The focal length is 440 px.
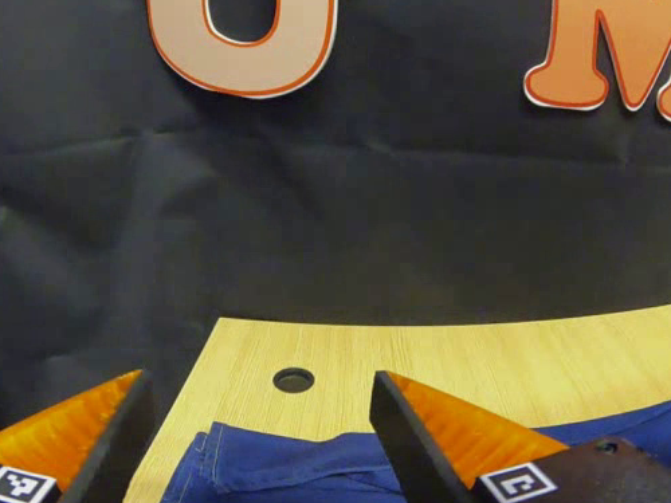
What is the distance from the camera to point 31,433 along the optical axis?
0.284ft

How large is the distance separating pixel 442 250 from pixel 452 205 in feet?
0.214

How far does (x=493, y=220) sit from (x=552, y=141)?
11.9 centimetres

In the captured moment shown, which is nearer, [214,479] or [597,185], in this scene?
[214,479]

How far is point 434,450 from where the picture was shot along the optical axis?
0.333 ft

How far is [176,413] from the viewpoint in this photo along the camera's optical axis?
15.77 inches

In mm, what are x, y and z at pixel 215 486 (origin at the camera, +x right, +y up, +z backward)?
(-88, -231, -305)

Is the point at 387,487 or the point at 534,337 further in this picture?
the point at 534,337

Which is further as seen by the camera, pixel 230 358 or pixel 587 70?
pixel 230 358

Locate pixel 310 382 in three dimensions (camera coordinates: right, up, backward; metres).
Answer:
(-0.023, -0.169, -0.463)

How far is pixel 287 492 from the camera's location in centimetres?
30.6

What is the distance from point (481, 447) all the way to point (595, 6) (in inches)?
17.03

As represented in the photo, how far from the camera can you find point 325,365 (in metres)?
0.492

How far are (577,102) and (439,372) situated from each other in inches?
14.25

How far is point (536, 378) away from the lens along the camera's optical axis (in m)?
0.452

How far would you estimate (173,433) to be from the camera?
0.372 meters

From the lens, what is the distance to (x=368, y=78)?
1.242ft
